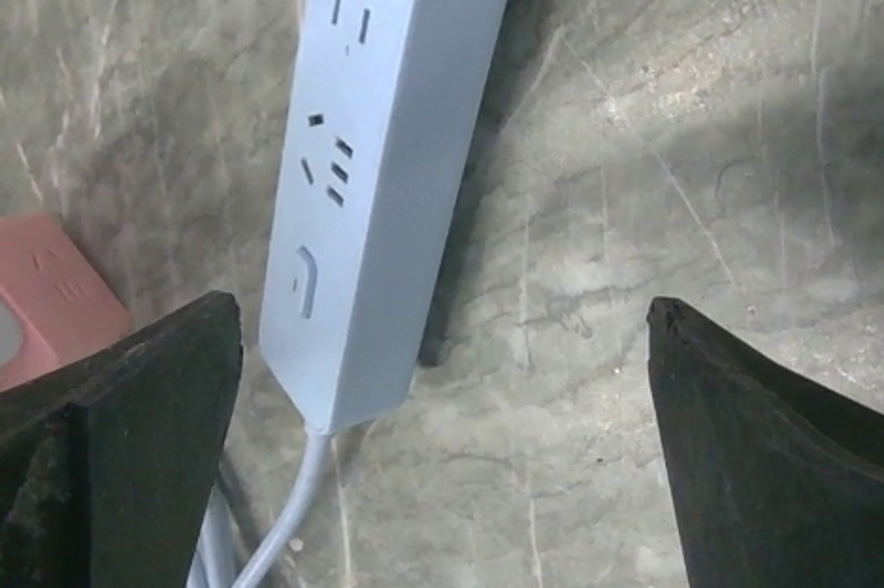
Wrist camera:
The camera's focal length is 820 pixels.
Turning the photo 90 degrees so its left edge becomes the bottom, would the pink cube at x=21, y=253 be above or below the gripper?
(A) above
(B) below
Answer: B
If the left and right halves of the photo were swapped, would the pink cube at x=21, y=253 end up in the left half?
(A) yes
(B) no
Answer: B
